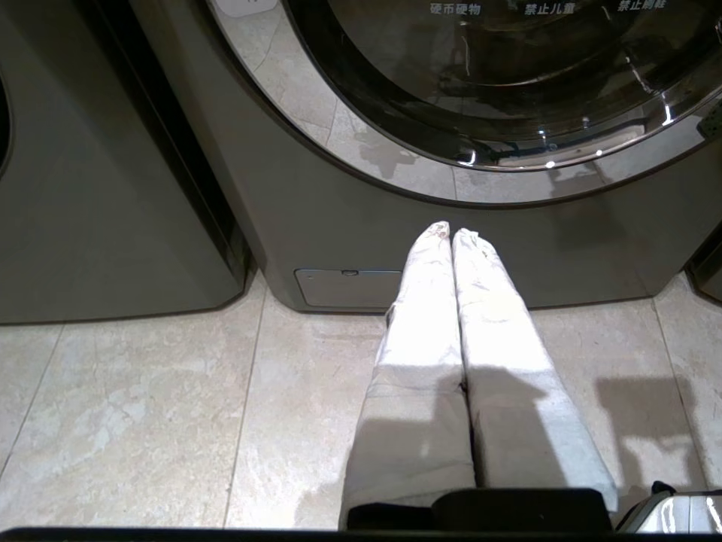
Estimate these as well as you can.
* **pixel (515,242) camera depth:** 62 cm
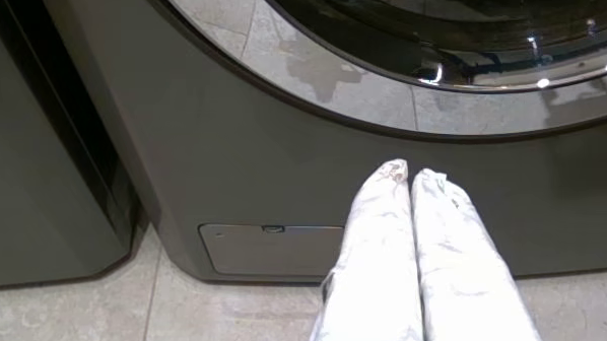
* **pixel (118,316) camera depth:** 80 cm
